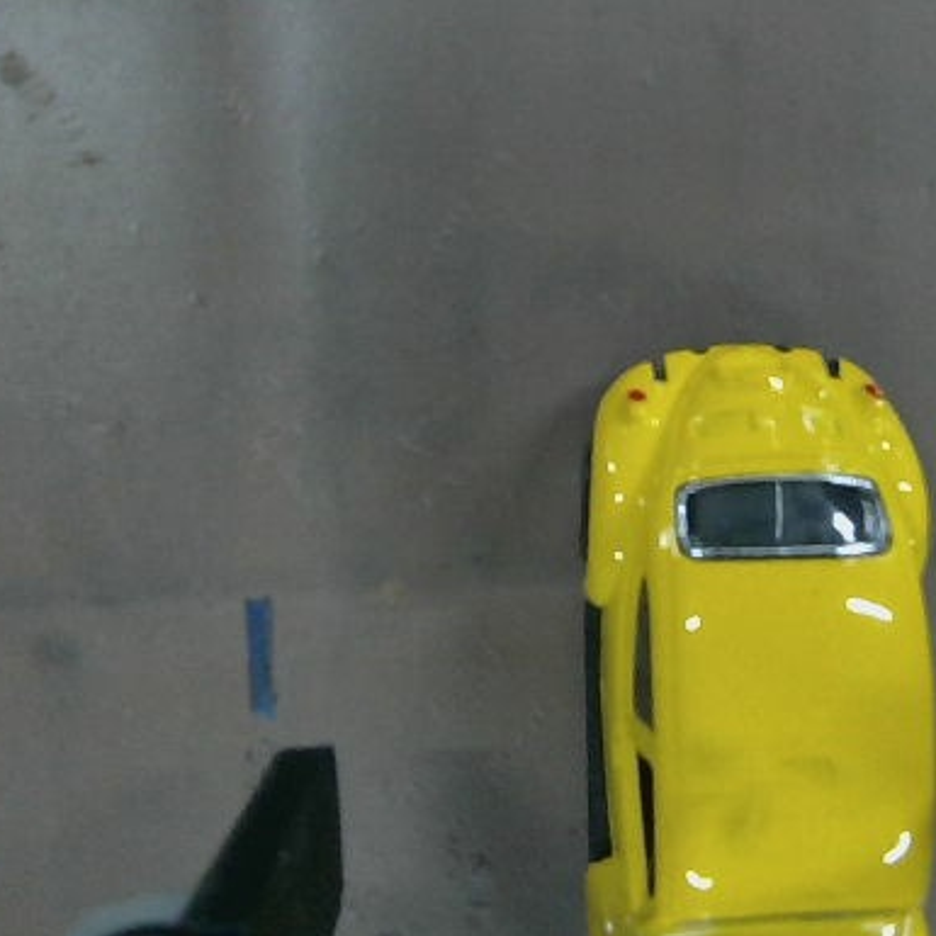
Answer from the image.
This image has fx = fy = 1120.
From the fingertips, the distance to the yellow beetle car at (759,497) comes to 48 mm.
